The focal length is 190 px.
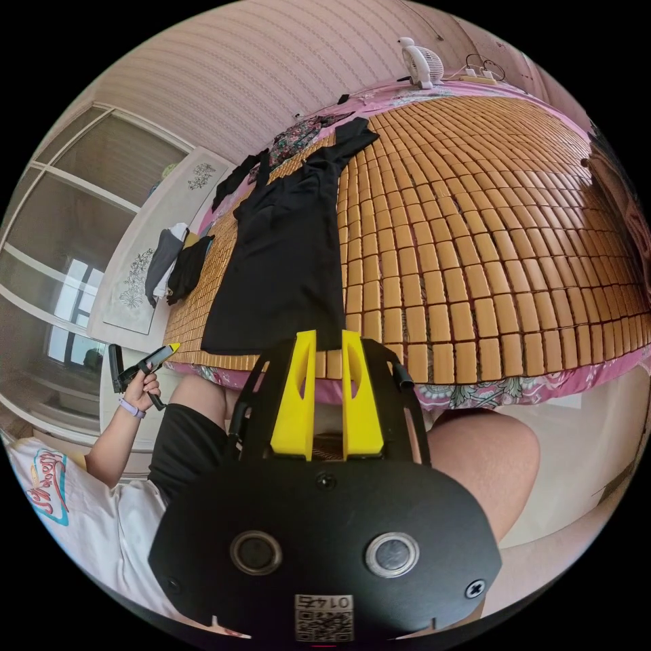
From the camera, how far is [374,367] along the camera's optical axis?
0.09 metres

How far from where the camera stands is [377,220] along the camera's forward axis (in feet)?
0.81

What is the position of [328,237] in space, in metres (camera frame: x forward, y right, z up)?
(0.291, 0.009, 0.156)

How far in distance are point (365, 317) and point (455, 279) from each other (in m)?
0.11

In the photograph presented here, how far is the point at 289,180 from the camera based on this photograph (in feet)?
1.49

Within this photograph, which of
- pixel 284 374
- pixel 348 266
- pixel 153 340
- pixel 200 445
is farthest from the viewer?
pixel 153 340

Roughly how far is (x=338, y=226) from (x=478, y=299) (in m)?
0.24

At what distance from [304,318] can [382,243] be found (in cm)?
15.0

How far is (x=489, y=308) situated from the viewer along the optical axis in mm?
141

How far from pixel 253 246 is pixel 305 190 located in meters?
0.18

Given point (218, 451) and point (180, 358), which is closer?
point (218, 451)

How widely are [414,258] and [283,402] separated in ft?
0.70

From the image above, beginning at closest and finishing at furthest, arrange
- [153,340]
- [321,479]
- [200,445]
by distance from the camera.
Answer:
[321,479] < [200,445] < [153,340]

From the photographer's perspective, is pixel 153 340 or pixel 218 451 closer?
pixel 218 451

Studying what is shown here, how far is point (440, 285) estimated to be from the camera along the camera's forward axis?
177 mm

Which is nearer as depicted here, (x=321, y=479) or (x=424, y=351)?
(x=321, y=479)

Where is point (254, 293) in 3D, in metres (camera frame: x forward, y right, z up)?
(0.371, -0.139, 0.082)

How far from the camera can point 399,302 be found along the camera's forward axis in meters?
0.20

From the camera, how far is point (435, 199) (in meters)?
0.20

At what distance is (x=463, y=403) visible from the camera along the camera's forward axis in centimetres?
16.1

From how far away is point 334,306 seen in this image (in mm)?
245

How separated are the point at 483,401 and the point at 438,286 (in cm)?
13.1

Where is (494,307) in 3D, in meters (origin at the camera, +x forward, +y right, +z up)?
(0.140, 0.165, 0.025)
